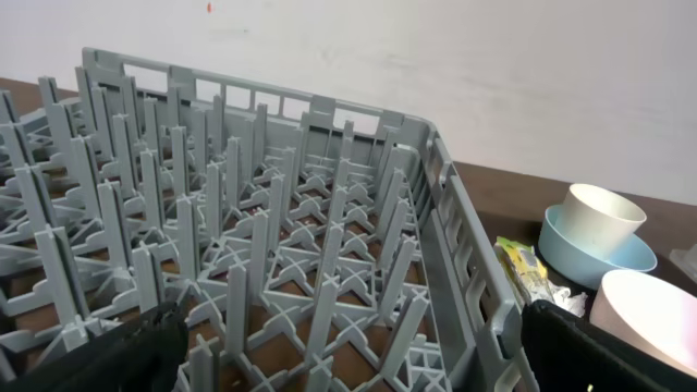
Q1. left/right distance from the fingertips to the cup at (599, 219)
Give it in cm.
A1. right by 25.9

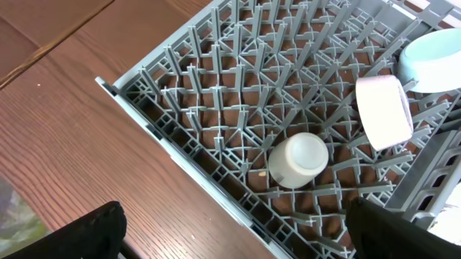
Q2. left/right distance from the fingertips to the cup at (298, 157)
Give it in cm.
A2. right by 8.4

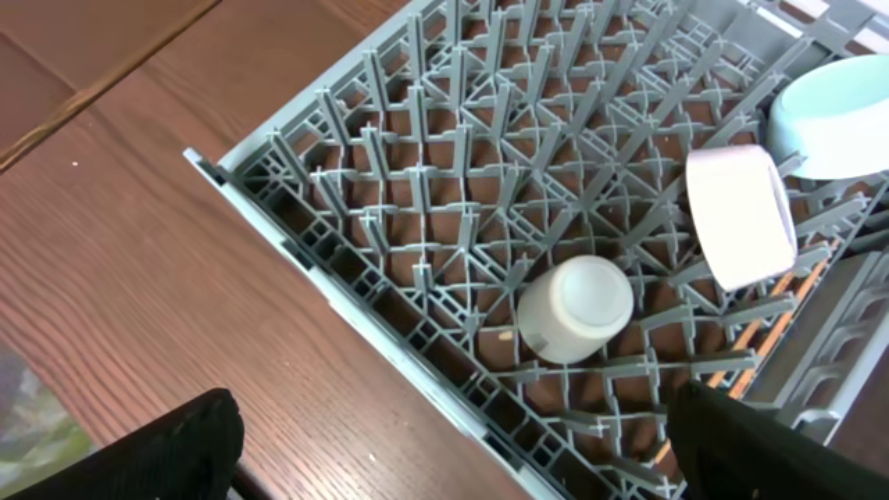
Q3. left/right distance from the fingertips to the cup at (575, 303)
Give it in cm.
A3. right by 8.4

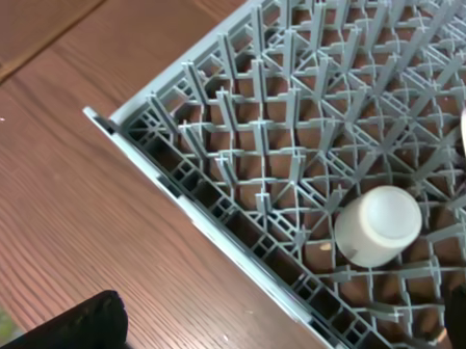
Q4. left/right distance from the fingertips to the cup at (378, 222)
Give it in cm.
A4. right by 8.5

